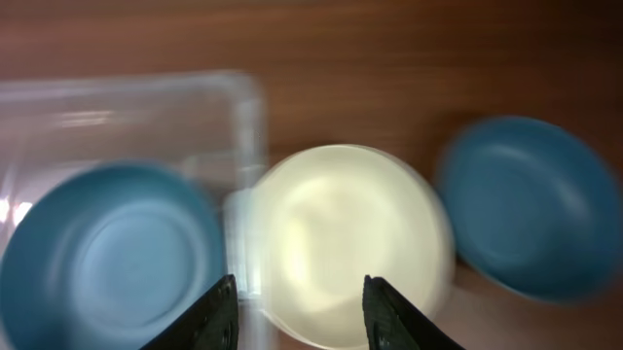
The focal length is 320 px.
[INFO] the light blue bowl @ (529, 189) lateral displacement: 27.3 centimeters to the right
[INFO] the container @ (178, 120) side-to-side offset: 16.6 centimeters to the left
[INFO] the container @ (178, 120) camera range: 39.6 centimeters
[INFO] fingertip plane to the light blue bowl @ (529, 189): 27.8 centimeters
